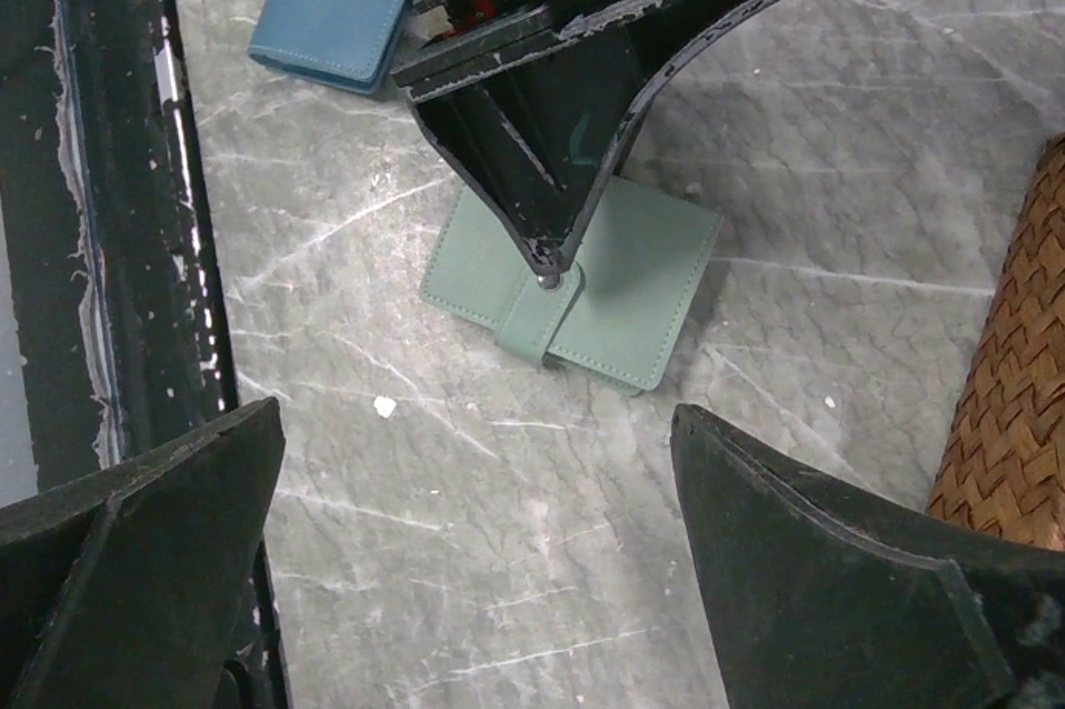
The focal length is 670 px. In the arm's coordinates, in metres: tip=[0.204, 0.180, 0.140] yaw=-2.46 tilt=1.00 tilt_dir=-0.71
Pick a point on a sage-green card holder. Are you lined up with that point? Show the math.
Sage-green card holder: at (605, 323)
Spot straight below the gripper: (568, 414)
Error right in the picture ≈ 0.018 m
Error up in the picture ≈ 0.036 m
Picture right, in the arm's axes = (cos(yaw), sin(yaw)) = (cos(-2.46), sin(-2.46)) = (-0.777, -0.630)
Picture up, in the arm's axes = (-sin(yaw), cos(yaw)) = (0.630, -0.777)
Move = error right · picture right + error up · picture up = 0.018 · (-0.777, -0.630) + 0.036 · (0.630, -0.777) = (0.009, -0.039) m
Goal = tip + move = (0.204, 0.180) + (0.009, -0.039) = (0.213, 0.141) m
Length of the move = √(0.009² + (-0.039)²) = 0.040 m
Lined up (within 0.02 m)? 0.040 ≥ 0.02, so no
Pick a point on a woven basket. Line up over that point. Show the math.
Woven basket: at (1034, 485)
Spot straight below the gripper: (568, 414)
Error right in the picture ≈ 0.137 m
Error up in the picture ≈ -0.017 m
Picture right, in the arm's axes = (cos(yaw), sin(yaw)) = (cos(-2.46), sin(-2.46)) = (-0.777, -0.630)
Picture up, in the arm's axes = (-sin(yaw), cos(yaw)) = (0.630, -0.777)
Move = error right · picture right + error up · picture up = 0.137 · (-0.777, -0.630) + (-0.017) · (0.630, -0.777) = (-0.117, -0.073) m
Goal = tip + move = (0.204, 0.180) + (-0.117, -0.073) = (0.087, 0.107) m
Length of the move = √((-0.117)² + (-0.073)²) = 0.138 m
Lined up already (within 0.02 m)? 0.138 ≥ 0.02, so no
